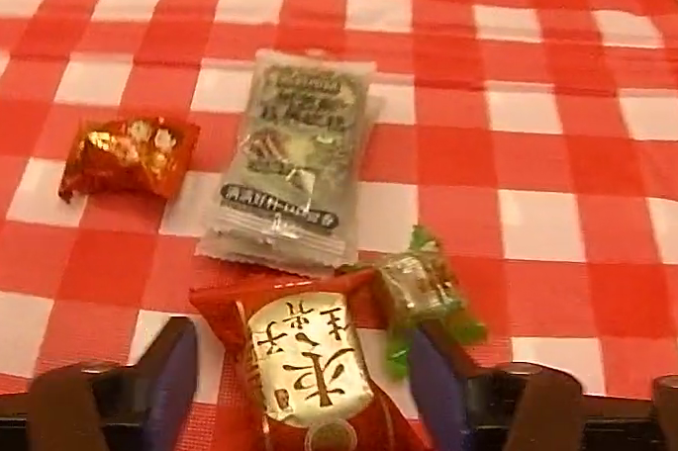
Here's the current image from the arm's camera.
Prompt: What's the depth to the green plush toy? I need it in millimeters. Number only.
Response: Not in view

Prompt: Give the pixel coordinates of the crumpled red-and-gold candy.
Response: <131, 157>

Prompt: Locate a large red packet and estimate the distance from the camera (millimeters).
Response: <314, 385>, 175 mm

Prompt: Give the pixel coordinates of the flat silver-grey sachet.
Response: <294, 167>

Prompt: What's the camera's distance to the small green-wrapped candy? I need it in millimeters. Number only.
Response: 204

